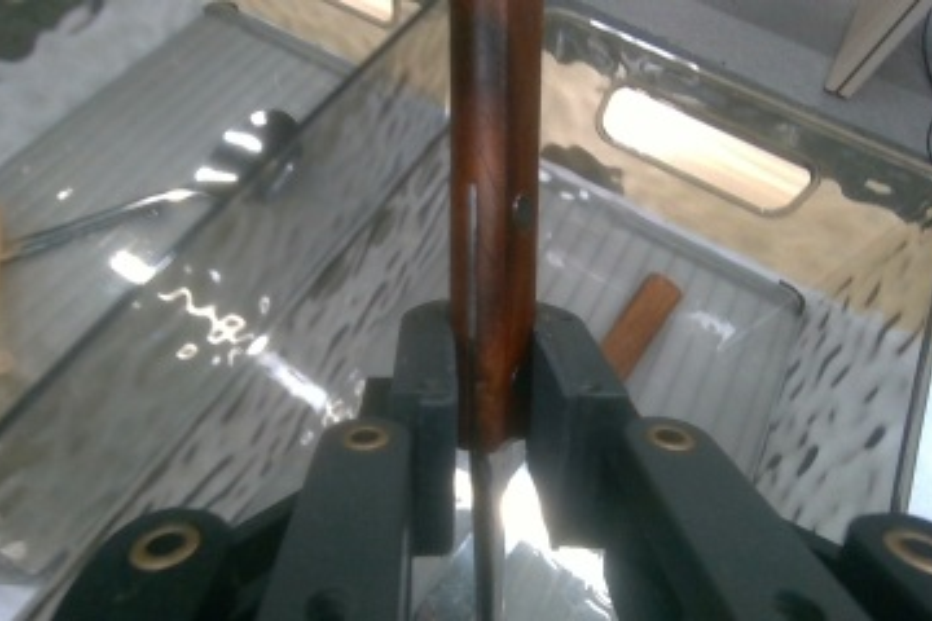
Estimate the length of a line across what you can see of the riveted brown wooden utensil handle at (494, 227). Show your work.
Real span ≈ 1.3 cm
Edges: (451, 227), (537, 227)
Span in pixels = 537 - 451 = 86 px
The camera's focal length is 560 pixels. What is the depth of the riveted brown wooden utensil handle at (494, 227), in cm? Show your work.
Depth = focal length × real span / span in pixels = 560 × 1.3 / 86 = 8.5 cm
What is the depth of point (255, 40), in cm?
29.6
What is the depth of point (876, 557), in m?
0.054
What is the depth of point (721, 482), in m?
0.061
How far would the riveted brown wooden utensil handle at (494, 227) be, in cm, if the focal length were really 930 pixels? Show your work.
Depth = focal length × real span / span in pixels = 930 × 1.3 / 86 = 14.1 cm
